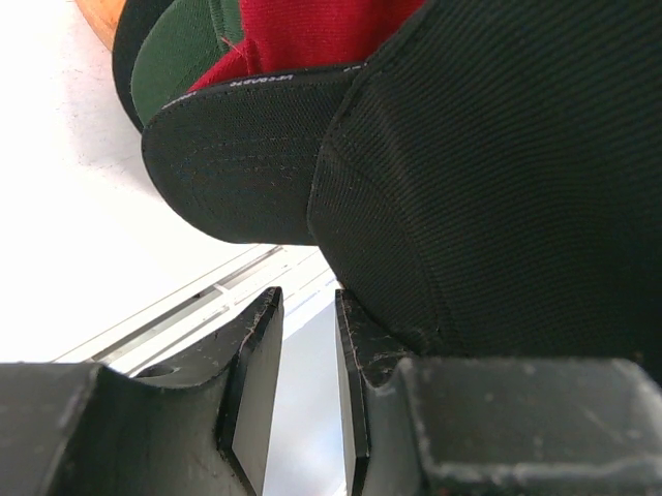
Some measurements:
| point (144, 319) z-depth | 26.1 centimetres |
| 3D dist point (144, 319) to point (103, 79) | 14.5 centimetres |
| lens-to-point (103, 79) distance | 19.3 centimetres |
